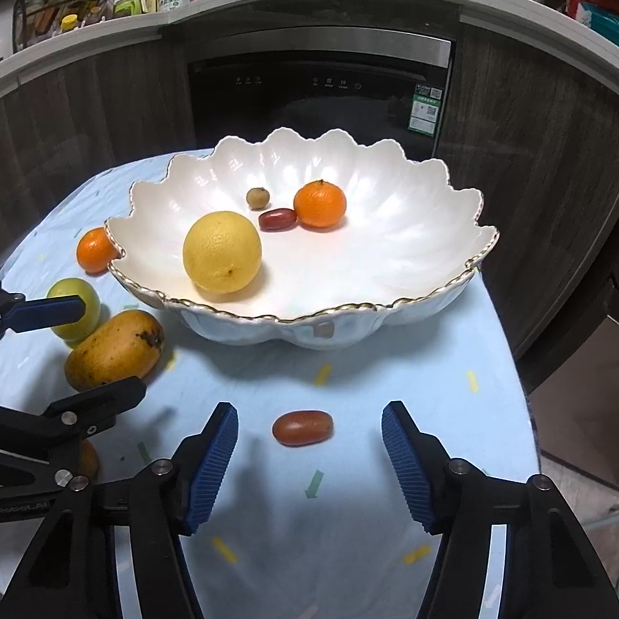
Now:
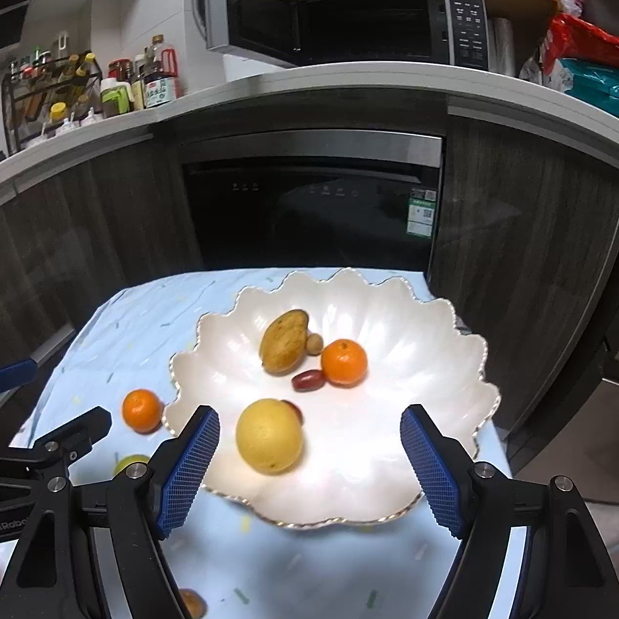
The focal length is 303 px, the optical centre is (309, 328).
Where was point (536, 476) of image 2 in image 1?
hidden
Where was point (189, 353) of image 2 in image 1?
[153, 183]
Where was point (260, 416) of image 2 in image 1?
[209, 220]
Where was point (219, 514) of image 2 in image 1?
hidden
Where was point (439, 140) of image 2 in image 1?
[448, 43]
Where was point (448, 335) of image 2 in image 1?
[441, 192]
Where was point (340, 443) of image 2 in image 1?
[303, 279]
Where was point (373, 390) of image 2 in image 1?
[351, 238]
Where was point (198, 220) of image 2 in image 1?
[197, 117]
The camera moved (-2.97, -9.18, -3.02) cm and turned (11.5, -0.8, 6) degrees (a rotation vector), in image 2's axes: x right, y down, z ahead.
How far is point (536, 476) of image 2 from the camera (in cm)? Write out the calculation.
Same point in image 1: hidden, so can't triangulate
Estimated depth ≈ 50.6 cm
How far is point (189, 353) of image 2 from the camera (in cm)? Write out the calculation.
Same point in image 1: (153, 183)
Lens distortion: too large to triangulate
Estimated depth ≈ 27.5 cm
